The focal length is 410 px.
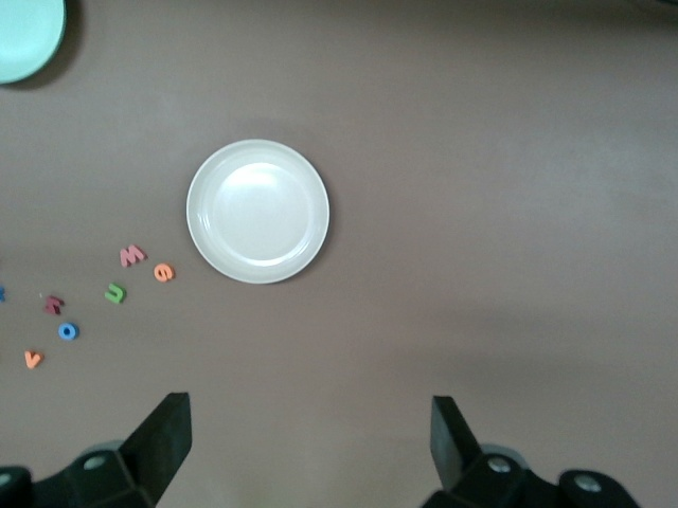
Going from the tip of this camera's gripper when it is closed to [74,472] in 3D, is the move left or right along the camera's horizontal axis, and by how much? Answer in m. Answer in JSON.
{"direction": "left", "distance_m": 0.055}

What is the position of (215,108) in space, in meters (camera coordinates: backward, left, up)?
(-0.574, 0.177, 0.207)

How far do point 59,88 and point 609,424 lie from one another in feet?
3.153

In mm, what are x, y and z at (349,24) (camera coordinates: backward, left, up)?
(-557, -10, 316)

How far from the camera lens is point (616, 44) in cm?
55.9

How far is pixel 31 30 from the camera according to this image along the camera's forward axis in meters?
0.551

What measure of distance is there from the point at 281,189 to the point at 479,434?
1.589 feet

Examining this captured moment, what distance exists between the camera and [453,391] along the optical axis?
2.068 ft

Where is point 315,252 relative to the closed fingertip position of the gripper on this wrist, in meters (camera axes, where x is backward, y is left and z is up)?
(-0.415, 0.027, 0.064)

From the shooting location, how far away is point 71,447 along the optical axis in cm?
64.9

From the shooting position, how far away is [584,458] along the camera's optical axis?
64.5 centimetres

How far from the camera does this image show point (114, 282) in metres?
0.610

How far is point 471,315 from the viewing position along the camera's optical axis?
61.4 centimetres

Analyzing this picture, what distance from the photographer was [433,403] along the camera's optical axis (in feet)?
0.473

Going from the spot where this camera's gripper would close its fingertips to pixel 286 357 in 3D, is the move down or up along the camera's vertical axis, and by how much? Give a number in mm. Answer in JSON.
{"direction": "down", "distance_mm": 95}

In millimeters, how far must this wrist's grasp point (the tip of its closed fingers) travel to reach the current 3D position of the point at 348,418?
513

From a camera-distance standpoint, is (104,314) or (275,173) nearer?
(275,173)

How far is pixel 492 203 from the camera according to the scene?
0.590 metres

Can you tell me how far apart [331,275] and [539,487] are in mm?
509

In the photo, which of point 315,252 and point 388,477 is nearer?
point 315,252

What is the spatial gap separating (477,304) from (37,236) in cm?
66.0

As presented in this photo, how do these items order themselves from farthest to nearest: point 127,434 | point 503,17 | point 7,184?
point 127,434, point 7,184, point 503,17

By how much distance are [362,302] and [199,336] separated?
0.253m

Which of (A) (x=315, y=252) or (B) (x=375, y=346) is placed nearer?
(A) (x=315, y=252)

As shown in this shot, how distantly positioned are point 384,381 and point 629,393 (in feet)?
1.254

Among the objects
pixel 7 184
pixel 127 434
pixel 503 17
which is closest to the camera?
pixel 503 17

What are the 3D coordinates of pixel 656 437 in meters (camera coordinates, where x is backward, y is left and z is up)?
(-0.639, -0.494, -0.286)
